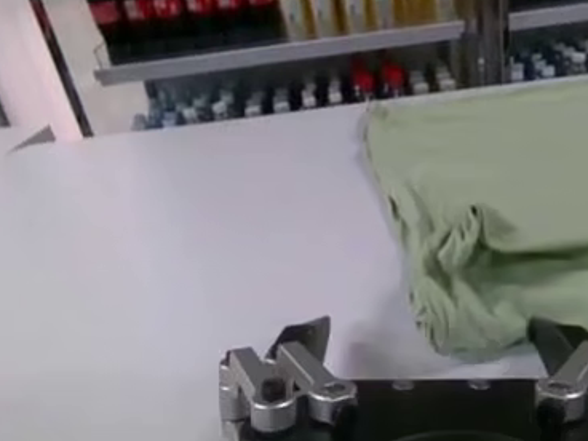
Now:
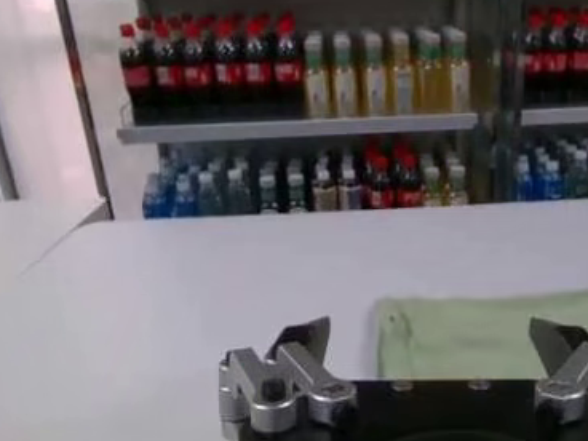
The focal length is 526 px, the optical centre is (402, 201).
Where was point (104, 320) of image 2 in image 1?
[15, 232]
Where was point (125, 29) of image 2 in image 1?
out of view
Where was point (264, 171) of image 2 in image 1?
[250, 102]
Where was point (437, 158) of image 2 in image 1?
[427, 75]
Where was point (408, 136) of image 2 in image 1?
[395, 53]
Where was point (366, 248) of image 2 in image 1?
[300, 146]
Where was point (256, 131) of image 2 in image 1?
[234, 60]
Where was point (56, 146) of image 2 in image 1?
[51, 99]
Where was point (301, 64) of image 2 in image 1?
out of view
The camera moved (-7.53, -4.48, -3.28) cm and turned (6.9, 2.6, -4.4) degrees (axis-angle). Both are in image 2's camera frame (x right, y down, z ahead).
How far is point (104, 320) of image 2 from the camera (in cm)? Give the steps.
Same point in image 1: (15, 232)
Lens distortion: too large to triangulate
Depth by eye ≈ 38.9 cm
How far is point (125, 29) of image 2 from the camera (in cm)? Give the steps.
Same point in image 1: out of view, so can't triangulate
Depth by eye ≈ 120.7 cm
